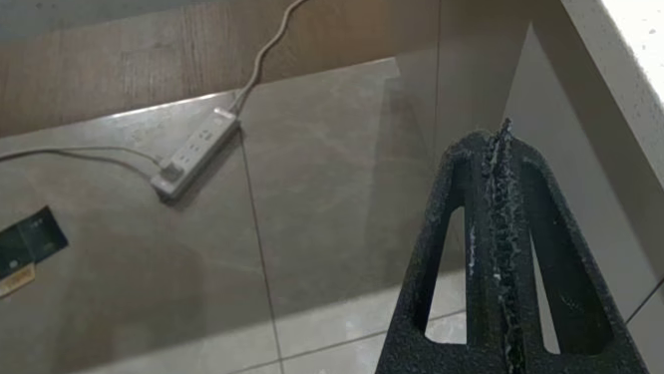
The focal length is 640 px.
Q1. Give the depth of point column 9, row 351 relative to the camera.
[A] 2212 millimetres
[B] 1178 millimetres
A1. [B]

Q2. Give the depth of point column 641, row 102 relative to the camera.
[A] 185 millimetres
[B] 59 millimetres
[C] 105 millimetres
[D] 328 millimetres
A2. [D]

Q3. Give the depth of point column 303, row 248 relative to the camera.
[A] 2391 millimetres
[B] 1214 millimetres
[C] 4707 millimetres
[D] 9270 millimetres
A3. [B]

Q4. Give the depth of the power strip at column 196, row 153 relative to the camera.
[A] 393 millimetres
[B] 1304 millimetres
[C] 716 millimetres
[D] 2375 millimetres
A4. [B]

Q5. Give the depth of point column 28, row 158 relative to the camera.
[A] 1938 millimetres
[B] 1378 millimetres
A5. [B]

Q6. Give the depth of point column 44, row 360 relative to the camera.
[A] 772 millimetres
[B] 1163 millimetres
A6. [B]

